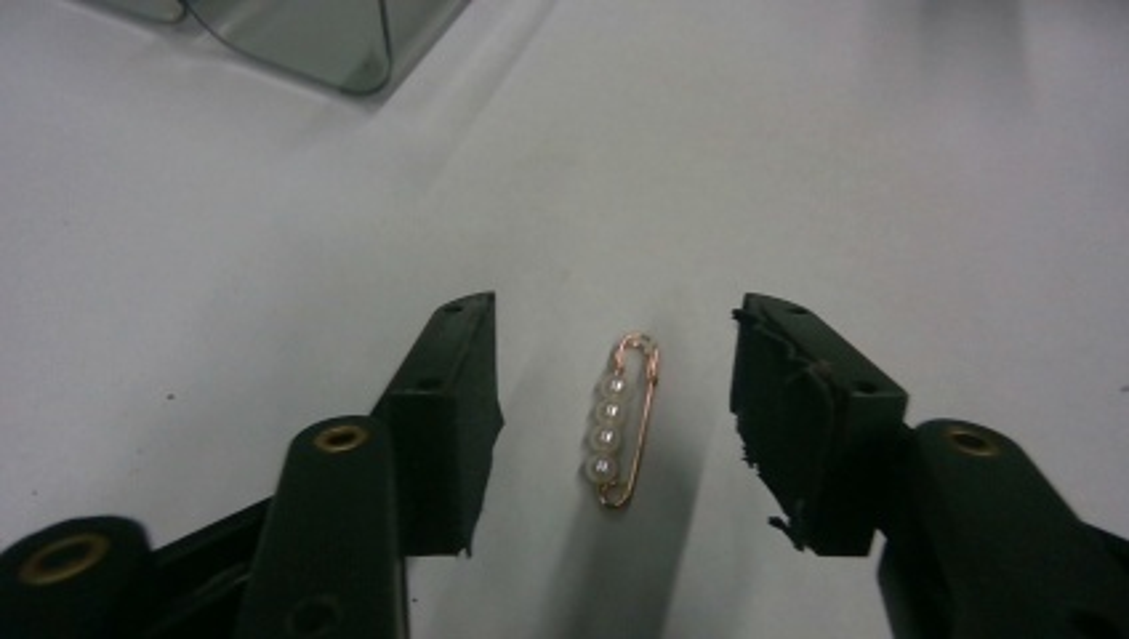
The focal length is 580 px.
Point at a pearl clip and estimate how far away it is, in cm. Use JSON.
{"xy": [613, 390], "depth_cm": 12.4}
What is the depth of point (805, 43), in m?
0.20
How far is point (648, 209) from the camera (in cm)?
15.2
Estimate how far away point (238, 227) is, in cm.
13.4
